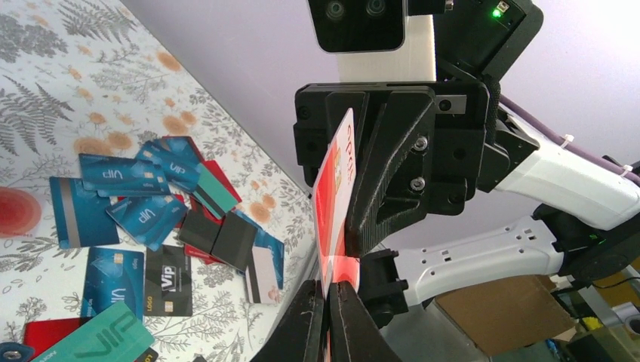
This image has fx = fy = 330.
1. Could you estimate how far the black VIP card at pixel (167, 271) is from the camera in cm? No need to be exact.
37
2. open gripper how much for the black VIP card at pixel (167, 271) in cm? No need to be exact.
5
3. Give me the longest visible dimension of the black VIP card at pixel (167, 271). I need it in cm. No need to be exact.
8
